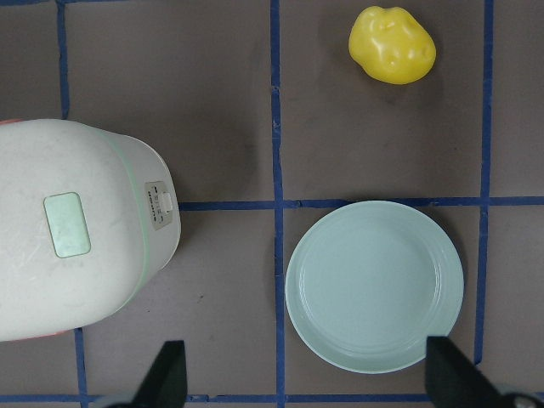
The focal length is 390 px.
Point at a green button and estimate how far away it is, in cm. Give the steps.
Location: (63, 207)
Edge pixels: (60, 194), (74, 255)
Size in the image = √((74 − 60)² + (255 − 194)²) = 63 px
Physical size ≈ 4.5 cm
Distance = focal length × physical size ÷ size in the image = 390 × 4.5 ÷ 63 = 27.9 cm
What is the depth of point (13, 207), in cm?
28.0
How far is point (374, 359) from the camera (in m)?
0.470
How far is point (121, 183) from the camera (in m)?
0.297
